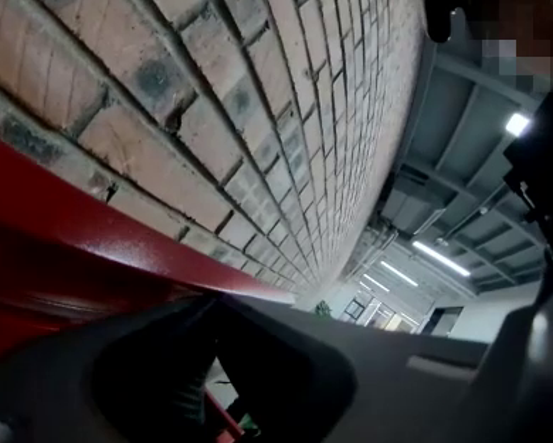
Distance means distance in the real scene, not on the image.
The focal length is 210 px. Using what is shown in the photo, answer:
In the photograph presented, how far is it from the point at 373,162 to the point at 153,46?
52.77 inches

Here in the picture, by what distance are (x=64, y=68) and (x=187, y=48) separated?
0.325 feet

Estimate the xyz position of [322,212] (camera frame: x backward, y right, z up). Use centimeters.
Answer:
(-79.4, 16.7, 3.2)

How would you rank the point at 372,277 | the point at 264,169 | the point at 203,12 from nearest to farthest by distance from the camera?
the point at 203,12 < the point at 264,169 < the point at 372,277

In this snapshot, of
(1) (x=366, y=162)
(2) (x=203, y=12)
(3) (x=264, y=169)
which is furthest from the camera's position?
(1) (x=366, y=162)

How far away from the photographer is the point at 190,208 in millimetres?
244

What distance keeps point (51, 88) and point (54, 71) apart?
1.2 cm

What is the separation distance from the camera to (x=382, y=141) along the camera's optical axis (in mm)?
1184

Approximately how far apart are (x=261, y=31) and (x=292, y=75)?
0.295 feet

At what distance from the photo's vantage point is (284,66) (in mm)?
239

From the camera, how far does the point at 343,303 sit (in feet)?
18.690

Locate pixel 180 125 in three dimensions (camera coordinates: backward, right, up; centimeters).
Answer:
(-17.0, -8.5, 8.9)

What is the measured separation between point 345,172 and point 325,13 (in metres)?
0.568

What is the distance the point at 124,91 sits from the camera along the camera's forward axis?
0.114 meters

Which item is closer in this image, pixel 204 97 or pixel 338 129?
pixel 204 97

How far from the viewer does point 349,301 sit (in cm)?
575.0

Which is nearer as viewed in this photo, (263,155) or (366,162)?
(263,155)

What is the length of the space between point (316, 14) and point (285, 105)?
0.148 m

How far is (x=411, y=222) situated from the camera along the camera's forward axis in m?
3.475

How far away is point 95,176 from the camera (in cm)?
13.0

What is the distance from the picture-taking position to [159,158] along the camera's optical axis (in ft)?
0.567

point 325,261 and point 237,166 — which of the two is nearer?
point 237,166

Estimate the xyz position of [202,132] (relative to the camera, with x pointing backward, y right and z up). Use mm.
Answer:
(-196, -73, 91)
